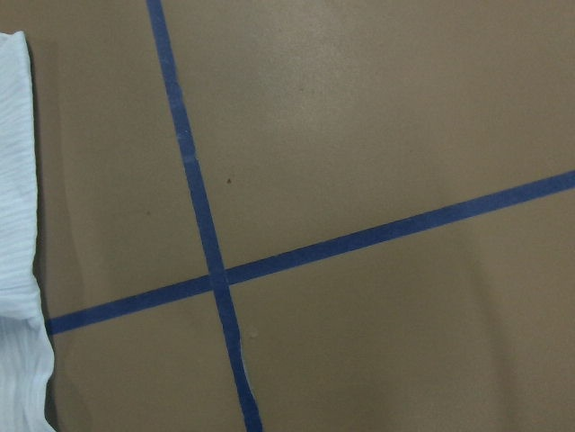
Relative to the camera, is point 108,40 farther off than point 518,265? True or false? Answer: True.
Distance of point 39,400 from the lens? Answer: 24.6 centimetres.
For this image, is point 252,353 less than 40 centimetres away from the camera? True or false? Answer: True.
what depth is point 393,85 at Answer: 26.0 centimetres.
